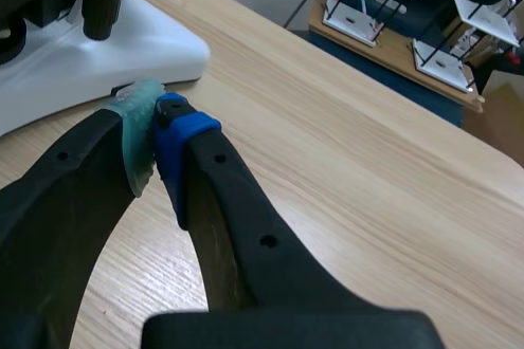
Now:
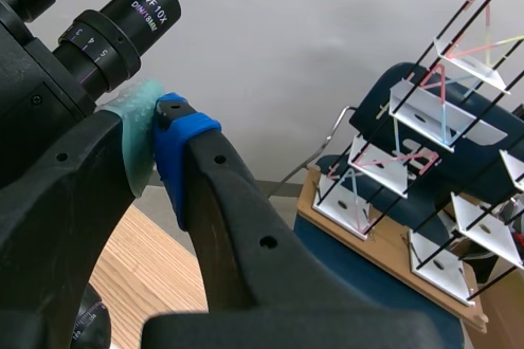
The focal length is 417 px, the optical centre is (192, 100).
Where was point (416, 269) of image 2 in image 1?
[420, 66]
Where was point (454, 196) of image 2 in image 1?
out of view
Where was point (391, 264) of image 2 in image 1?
[397, 64]
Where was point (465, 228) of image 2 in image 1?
[466, 17]
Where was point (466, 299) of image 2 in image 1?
[465, 87]
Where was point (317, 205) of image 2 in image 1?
[326, 20]
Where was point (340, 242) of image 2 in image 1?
[350, 51]
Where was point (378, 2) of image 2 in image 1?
out of view
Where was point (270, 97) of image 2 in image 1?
out of view
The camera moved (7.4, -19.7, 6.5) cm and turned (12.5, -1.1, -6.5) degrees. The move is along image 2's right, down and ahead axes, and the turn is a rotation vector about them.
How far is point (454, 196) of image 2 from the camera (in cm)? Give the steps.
Match in image 1: out of view, so can't triangulate
Depth ≈ 103.2 cm
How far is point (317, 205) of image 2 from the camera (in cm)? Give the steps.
Match in image 1: (326, 20)
Lens distortion: small
Without the rotation = (326, 20) rotated by (-12.5, 1.1, 6.5) degrees = (336, 127)
Parallax in y = 127 - 205 = -78 px
Pixels from centre = 127 - 100 = 27 px
Depth = (focal length × move down - pixels from centre × move ahead) / parallax = (417 × (-19.7) - 27 × 6.5) / (-78) = (-8214.9 - 175.5) / (-78) = -8390.4 / (-78) = 107.6 cm
